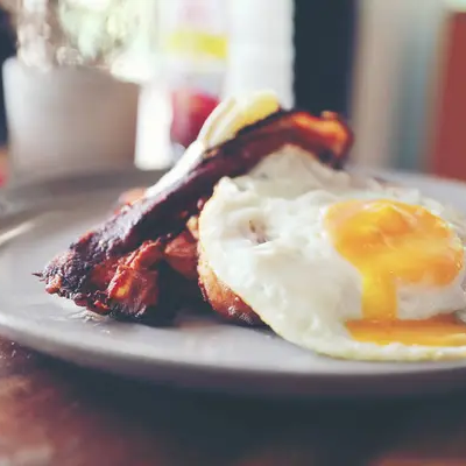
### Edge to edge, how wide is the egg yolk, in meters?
0.05

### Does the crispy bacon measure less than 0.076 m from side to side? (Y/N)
Y

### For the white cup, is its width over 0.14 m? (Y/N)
N

